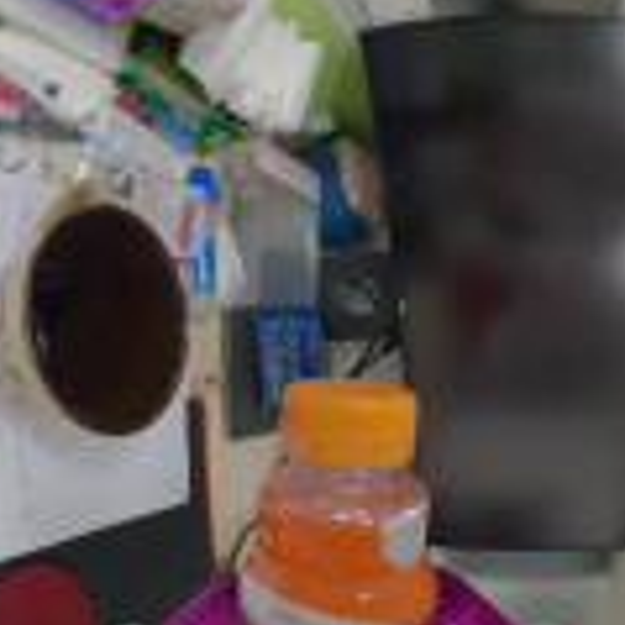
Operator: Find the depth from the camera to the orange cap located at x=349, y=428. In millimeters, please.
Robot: approx. 97 mm
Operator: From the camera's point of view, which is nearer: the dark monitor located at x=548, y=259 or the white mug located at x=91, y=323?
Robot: the white mug
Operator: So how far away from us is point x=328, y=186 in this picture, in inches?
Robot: approx. 19.8 in
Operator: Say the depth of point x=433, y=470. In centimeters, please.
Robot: approx. 44.5 cm
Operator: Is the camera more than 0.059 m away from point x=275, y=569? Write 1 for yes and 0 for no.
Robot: 1
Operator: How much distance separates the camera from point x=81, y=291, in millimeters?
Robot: approx. 213 mm
